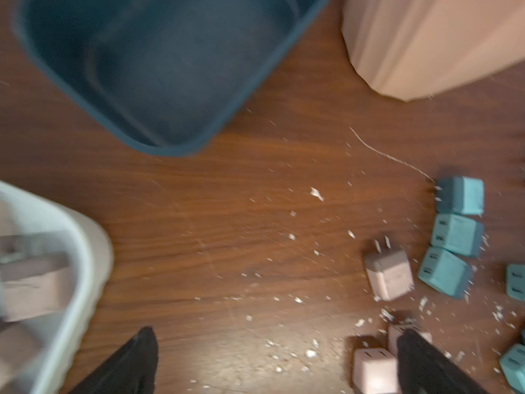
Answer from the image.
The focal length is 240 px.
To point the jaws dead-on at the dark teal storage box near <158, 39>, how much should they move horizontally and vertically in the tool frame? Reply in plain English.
Jog 119 millimetres left and 100 millimetres up.
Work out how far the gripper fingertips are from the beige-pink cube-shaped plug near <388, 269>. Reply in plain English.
Around 215 millimetres, I'd say.
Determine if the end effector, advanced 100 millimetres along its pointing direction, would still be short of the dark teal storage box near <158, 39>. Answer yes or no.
yes
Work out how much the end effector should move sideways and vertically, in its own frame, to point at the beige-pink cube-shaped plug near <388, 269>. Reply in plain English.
You'd move 125 millimetres right and 109 millimetres down.
